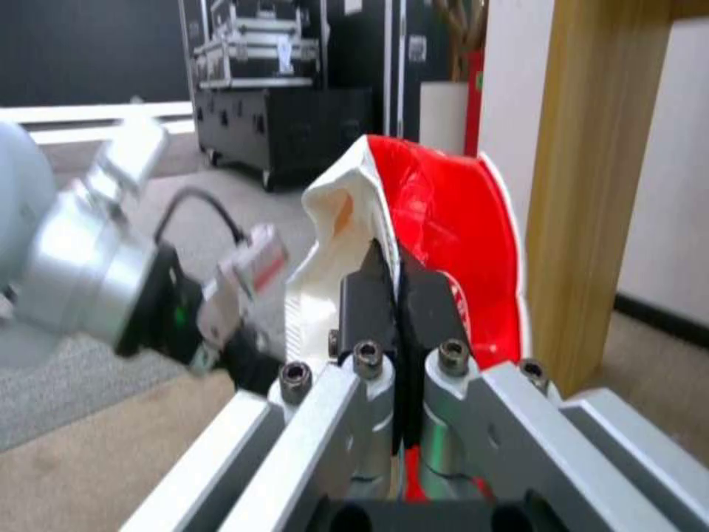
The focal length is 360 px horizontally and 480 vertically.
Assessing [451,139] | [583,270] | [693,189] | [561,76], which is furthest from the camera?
[451,139]

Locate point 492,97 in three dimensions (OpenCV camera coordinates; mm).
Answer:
(485, -438, 1252)

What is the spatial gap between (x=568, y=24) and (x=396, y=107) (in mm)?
2000

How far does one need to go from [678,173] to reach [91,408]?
1.453 metres

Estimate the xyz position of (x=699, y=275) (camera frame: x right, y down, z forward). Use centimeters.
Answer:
(85.8, 2.3, 87.7)

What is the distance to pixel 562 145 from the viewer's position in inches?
18.81

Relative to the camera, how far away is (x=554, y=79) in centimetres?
45.7

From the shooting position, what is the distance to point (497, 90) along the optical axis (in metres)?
1.233

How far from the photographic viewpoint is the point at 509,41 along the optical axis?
1.168 meters

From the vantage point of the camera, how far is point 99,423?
75.3 centimetres

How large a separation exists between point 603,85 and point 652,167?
58.6 centimetres

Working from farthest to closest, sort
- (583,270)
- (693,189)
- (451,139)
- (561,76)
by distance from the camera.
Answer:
(451,139)
(693,189)
(583,270)
(561,76)

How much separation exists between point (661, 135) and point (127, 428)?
1.358 meters

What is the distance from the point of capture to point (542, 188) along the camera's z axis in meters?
0.494

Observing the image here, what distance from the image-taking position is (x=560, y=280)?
552 mm

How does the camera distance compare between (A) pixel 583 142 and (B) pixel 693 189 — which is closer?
(A) pixel 583 142

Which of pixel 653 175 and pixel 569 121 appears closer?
pixel 569 121

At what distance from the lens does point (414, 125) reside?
97.63 inches

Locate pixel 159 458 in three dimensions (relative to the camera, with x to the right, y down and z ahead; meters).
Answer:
(-0.370, 0.278, 0.672)

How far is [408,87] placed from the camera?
236.7 centimetres

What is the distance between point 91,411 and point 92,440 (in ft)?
0.283

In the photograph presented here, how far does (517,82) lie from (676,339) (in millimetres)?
712
